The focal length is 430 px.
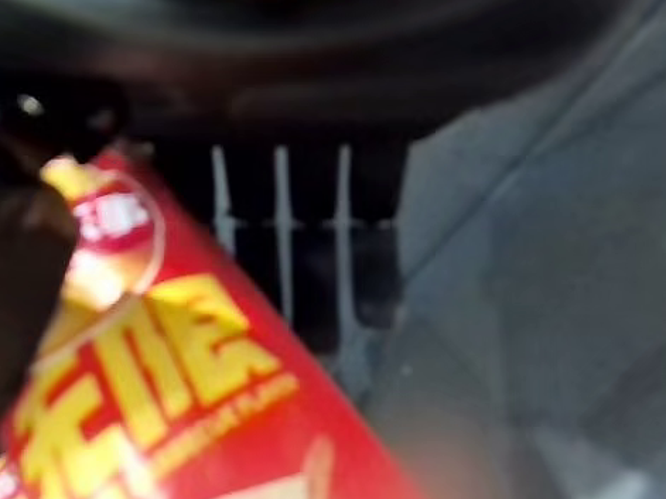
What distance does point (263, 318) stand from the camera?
0.247ft

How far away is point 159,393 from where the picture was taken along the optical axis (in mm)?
64

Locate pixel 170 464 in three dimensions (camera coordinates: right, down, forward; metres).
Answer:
(-0.024, 0.031, 0.061)

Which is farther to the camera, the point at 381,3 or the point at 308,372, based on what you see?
the point at 308,372

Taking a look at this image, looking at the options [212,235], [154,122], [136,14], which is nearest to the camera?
[136,14]

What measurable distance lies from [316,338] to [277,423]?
0.042 m

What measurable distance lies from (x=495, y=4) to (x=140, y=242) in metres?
0.065

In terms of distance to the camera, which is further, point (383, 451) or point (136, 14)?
point (383, 451)

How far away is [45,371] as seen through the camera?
0.223ft

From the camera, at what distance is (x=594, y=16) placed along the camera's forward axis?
0.056 meters

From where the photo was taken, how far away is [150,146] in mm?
91

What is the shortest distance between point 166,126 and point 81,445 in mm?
52

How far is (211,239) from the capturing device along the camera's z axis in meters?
0.082

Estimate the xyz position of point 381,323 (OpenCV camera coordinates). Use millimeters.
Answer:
(12, 19, 112)

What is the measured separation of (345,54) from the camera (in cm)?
5.3

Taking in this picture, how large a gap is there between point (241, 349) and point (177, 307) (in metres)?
0.013

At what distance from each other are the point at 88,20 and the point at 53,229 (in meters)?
0.030

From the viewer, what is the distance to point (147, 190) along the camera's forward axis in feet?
0.265

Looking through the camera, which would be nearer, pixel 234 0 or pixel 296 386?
pixel 234 0

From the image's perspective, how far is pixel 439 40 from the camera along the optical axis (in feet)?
0.175

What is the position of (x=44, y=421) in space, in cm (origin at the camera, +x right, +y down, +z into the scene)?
(-4.6, 2.8, 6.5)

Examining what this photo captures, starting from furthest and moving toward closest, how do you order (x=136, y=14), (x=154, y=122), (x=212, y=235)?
(x=212, y=235) → (x=154, y=122) → (x=136, y=14)

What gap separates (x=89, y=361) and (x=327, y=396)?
0.039 m
